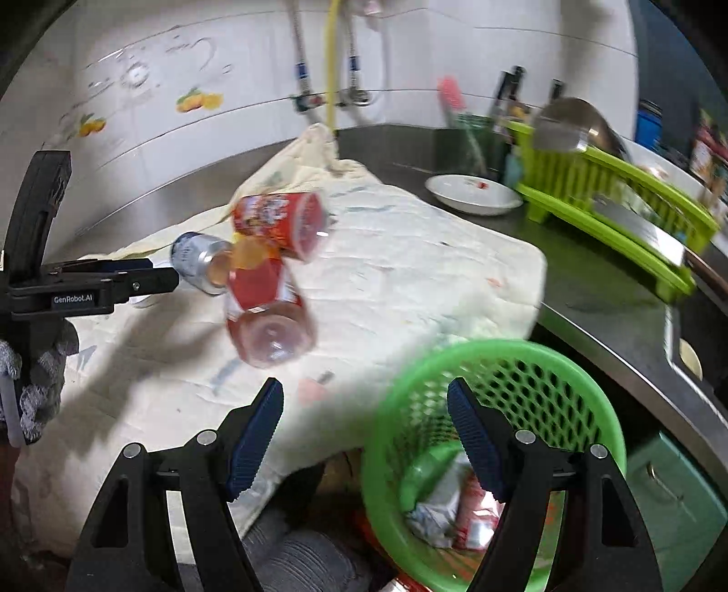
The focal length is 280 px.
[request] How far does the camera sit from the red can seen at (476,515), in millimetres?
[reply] 241 mm, roughly.
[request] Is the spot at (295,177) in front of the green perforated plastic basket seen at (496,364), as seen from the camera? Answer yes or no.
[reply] No.
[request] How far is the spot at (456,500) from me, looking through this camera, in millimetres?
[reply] About 279 mm from the camera.
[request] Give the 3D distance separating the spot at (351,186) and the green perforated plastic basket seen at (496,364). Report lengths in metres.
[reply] That's roughly 0.453 m.
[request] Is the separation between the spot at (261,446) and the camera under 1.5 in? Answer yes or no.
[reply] No.
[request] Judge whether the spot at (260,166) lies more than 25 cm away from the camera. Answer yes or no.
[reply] Yes.
